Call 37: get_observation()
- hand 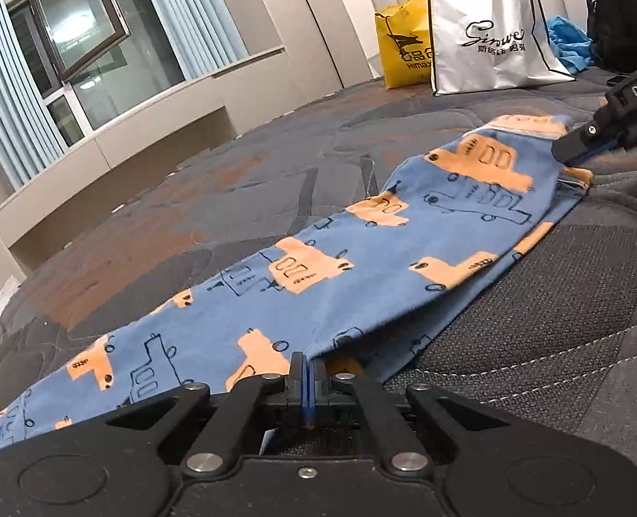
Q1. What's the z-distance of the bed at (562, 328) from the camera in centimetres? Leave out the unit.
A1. 14.2

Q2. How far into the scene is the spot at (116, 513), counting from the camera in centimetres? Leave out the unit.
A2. 4.2

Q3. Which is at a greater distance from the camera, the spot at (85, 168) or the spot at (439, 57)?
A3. spot at (85, 168)

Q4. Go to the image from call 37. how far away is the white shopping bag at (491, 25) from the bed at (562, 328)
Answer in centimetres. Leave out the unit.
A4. 68.1

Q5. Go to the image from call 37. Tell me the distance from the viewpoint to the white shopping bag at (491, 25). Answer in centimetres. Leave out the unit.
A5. 53.1

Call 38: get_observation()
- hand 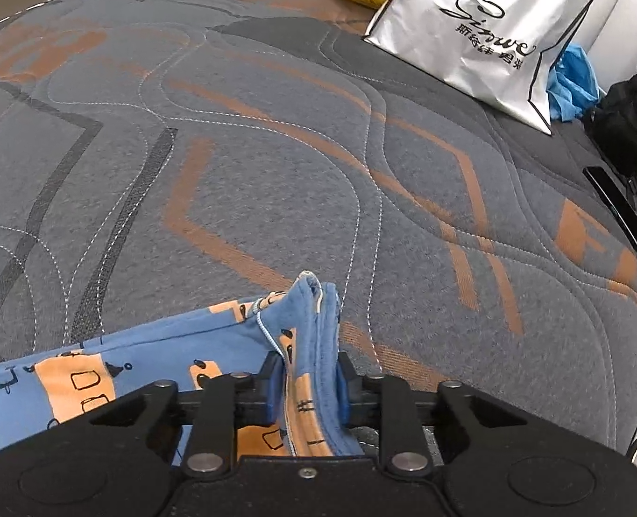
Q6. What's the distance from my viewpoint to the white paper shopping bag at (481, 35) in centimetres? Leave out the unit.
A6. 37.4

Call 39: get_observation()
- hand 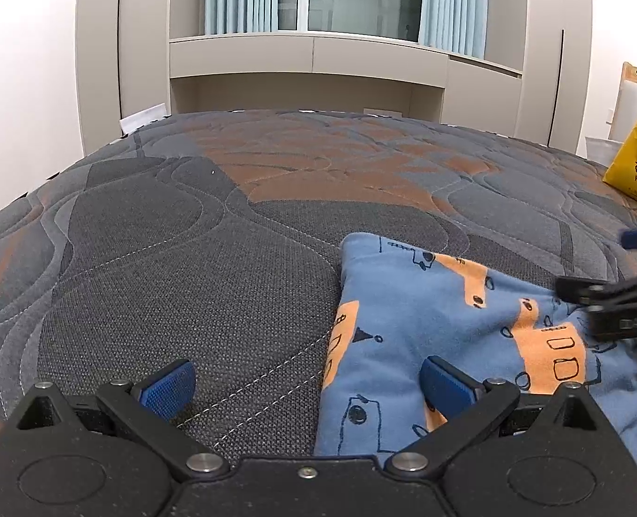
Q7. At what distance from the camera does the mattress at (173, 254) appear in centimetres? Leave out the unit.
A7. 27.6

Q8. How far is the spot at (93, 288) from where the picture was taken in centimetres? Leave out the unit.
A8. 22.5

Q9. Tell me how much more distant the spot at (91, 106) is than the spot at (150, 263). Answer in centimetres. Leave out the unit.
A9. 115.5

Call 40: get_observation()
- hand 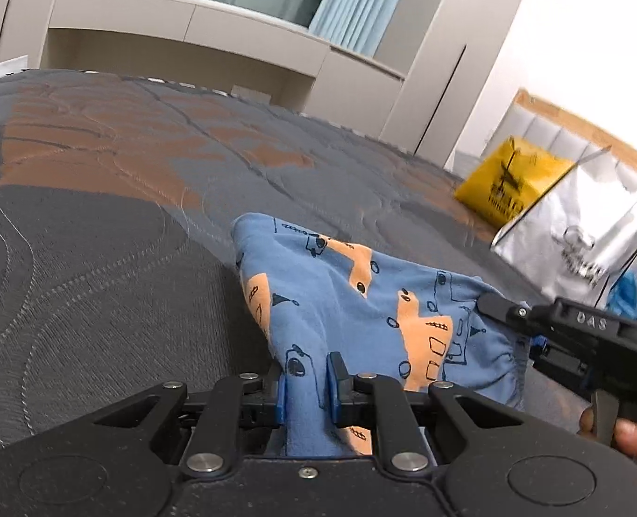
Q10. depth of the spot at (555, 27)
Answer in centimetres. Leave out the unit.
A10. 136.0

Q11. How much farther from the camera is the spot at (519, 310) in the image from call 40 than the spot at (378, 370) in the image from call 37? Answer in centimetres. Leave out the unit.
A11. 5.2

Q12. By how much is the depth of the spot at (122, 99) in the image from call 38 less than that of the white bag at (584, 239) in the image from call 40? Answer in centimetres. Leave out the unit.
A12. 23.2

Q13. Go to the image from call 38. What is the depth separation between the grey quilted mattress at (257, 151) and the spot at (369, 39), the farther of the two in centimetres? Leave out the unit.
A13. 21.4

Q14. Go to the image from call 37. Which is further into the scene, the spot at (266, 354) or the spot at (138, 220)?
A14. spot at (138, 220)

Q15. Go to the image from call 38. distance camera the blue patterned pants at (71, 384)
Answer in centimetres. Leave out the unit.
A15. 14.2

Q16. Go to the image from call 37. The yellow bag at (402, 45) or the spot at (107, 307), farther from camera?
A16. yellow bag at (402, 45)

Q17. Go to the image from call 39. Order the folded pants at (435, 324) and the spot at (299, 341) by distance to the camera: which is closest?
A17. folded pants at (435, 324)

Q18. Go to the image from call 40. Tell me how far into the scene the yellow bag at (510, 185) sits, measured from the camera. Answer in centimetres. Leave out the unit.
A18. 77.7

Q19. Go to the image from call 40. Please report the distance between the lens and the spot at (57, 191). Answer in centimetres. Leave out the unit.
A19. 28.4

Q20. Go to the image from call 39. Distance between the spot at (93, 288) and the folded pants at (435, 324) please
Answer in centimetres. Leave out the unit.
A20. 23.6

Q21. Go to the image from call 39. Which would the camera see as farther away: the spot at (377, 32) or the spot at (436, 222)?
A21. spot at (377, 32)

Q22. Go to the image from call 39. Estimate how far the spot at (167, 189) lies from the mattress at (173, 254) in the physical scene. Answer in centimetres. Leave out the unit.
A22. 17.6

